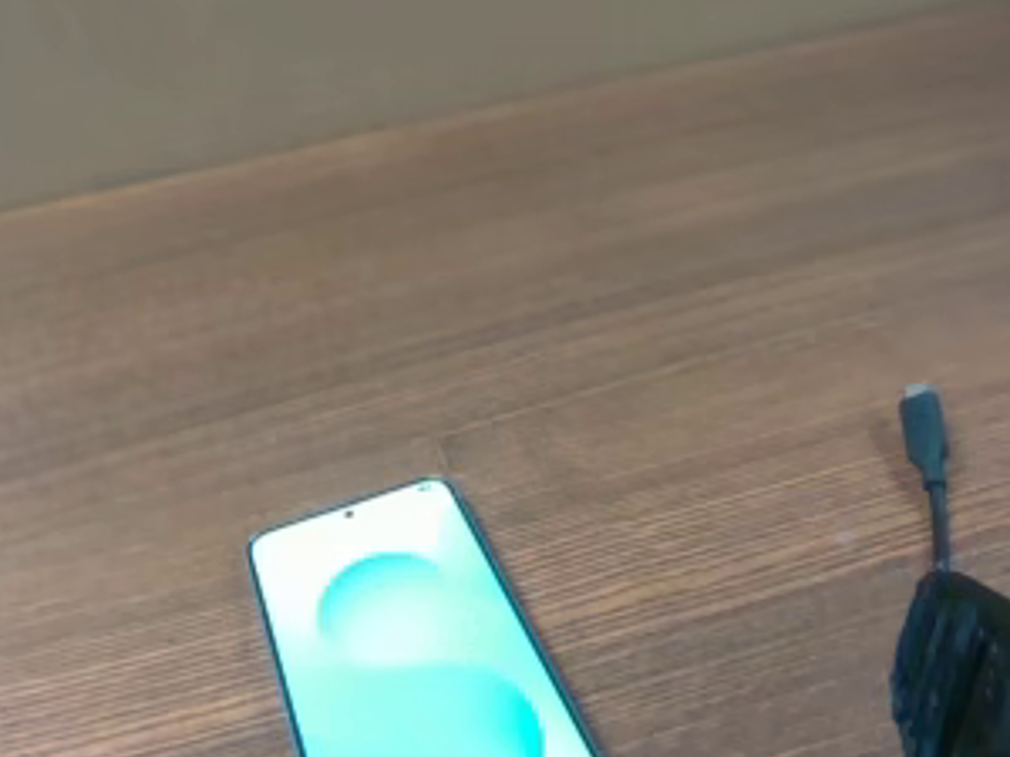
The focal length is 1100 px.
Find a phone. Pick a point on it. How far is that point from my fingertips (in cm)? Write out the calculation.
Where the fingertips would meet: at (375, 624), depth: about 9.5 cm
Phone: at (446, 755), depth: about 27.0 cm
Ahead = object depth - fingertip depth = 27.0 - 9.5 = 17.5 cm
Right of the fingertips: about 1.6 cm
Down from the fingertips: about 9.5 cm
Distance = sqrt(ahead^2 + right^2 + down^2) = sqrt(17.5^2 + 1.6^2 + 9.5^2) = 20.0 cm
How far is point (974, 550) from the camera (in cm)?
31.2
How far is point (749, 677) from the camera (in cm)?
28.7
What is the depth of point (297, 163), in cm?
61.2
